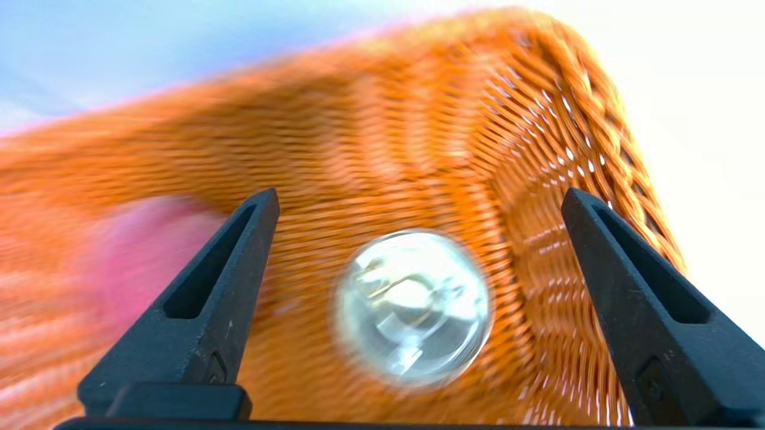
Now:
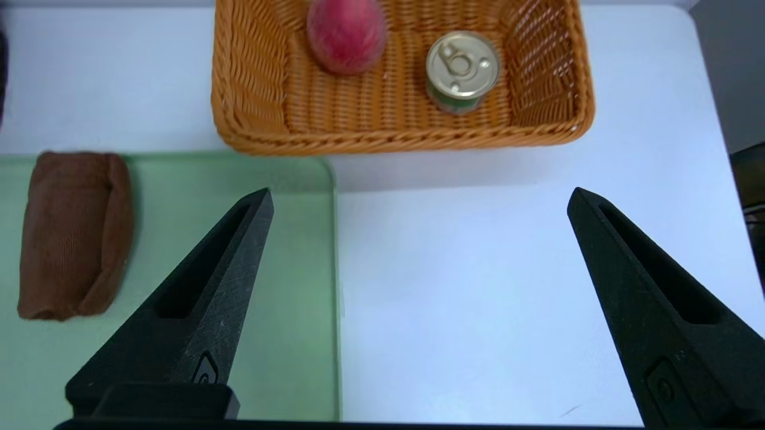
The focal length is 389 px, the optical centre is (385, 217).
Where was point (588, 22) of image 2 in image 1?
[633, 87]
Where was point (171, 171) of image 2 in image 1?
out of view
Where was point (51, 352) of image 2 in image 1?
out of view
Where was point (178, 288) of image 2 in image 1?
on the gripper
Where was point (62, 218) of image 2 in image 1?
out of view
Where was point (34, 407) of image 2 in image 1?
out of view
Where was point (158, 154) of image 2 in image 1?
out of view
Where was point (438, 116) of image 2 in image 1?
hidden
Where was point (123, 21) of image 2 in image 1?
out of view
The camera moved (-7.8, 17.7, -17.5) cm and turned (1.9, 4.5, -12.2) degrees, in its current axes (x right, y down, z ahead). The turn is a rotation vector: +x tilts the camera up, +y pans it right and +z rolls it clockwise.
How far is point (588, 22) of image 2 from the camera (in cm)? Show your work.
Match in image 1: (633, 87)
Lens distortion: small
Corrected for the turn = (633, 87) rotated by (-1.9, -4.5, 12.2) degrees = (609, 156)
Parallax in y = 156 - 22 = 134 px
Pixels from centre = 156 - 217 = -61 px
Depth = (focal length · move down - pixels from centre · move ahead) / parallax = (389 · 17.7 - (-61) · (-17.5)) / 134 = (6885.3 - 1067.5) / 134 = 5817.8 / 134 = 43.4 cm
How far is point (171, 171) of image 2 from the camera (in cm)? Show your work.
Match in image 1: out of view, so can't triangulate
Estimated depth ≈ 36.1 cm
